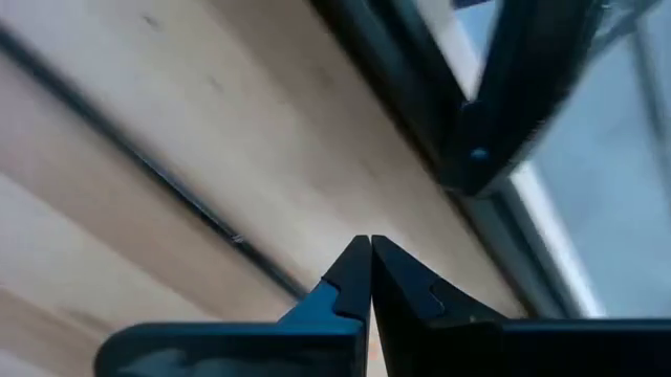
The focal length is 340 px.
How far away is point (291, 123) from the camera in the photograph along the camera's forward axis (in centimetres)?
11.1

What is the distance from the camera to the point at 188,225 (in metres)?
0.108

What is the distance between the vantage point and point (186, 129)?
0.100 meters

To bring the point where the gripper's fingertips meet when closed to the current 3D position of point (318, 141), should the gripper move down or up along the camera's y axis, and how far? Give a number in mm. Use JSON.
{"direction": "up", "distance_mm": 34}

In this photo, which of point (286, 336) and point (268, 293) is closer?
point (286, 336)

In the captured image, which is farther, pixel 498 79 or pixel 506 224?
pixel 506 224

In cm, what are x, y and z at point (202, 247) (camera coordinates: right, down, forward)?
(-4.6, 2.0, 11.2)

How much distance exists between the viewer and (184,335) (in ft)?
0.111

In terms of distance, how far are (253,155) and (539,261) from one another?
0.139 meters

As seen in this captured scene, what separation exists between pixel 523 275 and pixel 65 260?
18.2 cm

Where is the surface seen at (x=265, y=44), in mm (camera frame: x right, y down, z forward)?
(-23, -43, 101)

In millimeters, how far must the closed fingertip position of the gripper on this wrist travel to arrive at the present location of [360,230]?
23

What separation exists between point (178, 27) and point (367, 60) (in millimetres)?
56

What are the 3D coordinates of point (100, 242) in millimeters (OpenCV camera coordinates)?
(-72, 16, 100)

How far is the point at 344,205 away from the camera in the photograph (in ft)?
0.415

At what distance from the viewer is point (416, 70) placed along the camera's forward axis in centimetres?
10.7

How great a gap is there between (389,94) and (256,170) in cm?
5.2

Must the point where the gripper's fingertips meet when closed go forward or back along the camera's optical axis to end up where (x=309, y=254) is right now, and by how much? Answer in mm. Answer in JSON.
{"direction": "forward", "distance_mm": 18}

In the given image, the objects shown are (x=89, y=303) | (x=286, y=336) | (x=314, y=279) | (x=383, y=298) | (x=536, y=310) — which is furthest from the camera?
(x=536, y=310)

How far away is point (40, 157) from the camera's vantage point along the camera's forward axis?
0.089m

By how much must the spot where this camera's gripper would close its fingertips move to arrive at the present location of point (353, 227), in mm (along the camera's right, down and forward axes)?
(-6, -3, 21)

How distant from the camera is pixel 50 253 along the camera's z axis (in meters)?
0.096

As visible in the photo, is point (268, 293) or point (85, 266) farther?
point (268, 293)

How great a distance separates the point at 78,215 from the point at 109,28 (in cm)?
5.2

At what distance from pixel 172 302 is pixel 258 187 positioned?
4.8cm

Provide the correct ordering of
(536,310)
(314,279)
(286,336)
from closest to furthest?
(286,336) < (314,279) < (536,310)

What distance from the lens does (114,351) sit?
0.113 ft
